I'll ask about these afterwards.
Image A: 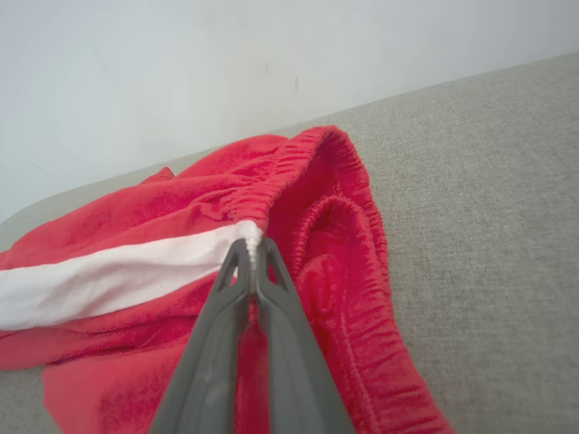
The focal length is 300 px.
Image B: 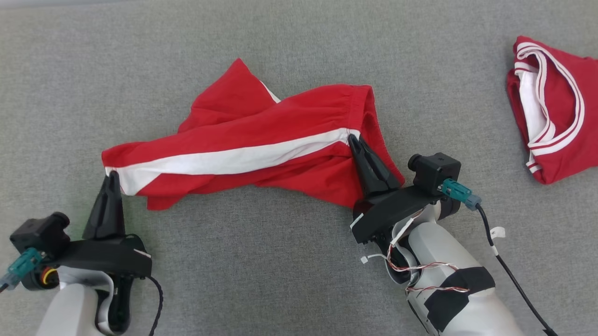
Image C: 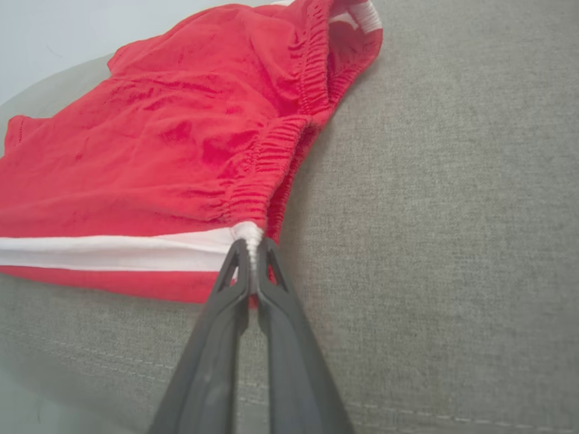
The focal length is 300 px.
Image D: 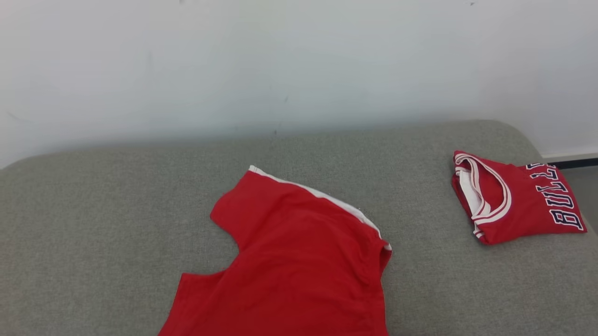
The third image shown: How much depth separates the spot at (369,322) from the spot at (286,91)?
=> Around 89mm deeper.
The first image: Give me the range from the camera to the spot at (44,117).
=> The spot at (44,117) sits about 519mm away.
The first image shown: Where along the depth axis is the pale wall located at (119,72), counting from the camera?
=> Roughly 457mm.
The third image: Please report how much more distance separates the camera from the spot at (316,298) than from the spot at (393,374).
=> Roughly 23mm.
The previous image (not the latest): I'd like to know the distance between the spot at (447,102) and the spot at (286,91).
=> 96mm or so.
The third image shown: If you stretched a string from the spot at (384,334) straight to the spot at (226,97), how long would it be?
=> 186mm
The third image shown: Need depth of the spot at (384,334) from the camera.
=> That's 110mm.
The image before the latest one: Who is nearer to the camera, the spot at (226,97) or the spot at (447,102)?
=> That would be the spot at (447,102).
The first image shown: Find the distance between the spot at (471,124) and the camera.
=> It's 191mm away.
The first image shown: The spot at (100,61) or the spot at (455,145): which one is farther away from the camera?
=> The spot at (100,61) is further.
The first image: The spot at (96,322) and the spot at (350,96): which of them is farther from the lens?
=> The spot at (350,96) is farther.
